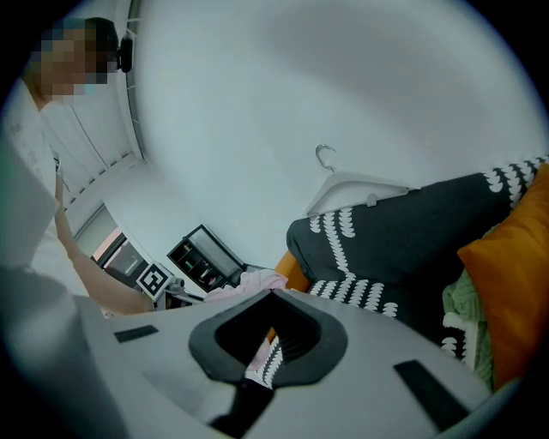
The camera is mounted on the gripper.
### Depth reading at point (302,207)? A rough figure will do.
51 cm

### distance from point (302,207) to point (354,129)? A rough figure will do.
33 cm

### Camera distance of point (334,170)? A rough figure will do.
34 cm

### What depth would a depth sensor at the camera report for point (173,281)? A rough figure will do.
23 cm

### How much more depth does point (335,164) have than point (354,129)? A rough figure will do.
9 cm

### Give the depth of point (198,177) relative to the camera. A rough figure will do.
82 cm

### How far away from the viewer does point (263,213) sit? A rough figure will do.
67 cm

